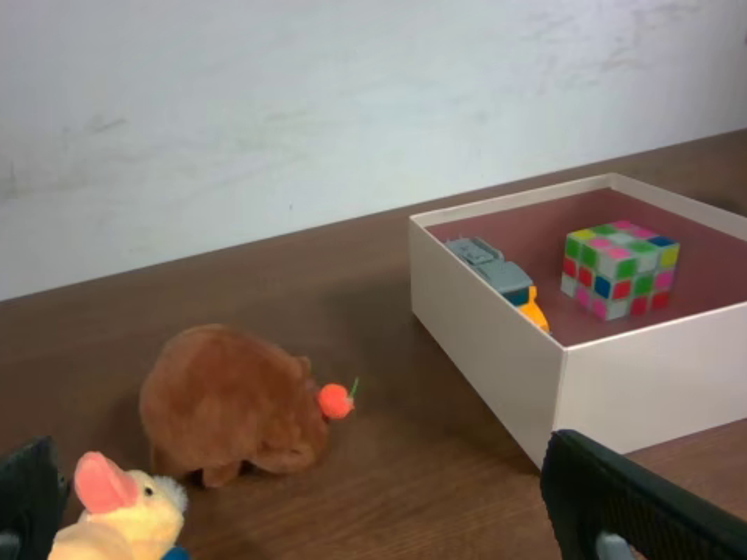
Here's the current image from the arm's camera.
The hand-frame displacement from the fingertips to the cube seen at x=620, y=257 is 23.4 cm right, 7.8 cm down and 27.7 cm forward.
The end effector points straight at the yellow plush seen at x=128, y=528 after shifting 8.6 cm left and 14.0 cm down.
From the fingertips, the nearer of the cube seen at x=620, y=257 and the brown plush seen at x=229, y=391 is the brown plush.
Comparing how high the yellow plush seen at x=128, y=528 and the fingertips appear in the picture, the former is lower.
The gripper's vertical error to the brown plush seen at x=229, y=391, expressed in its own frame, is 10.8 cm down.
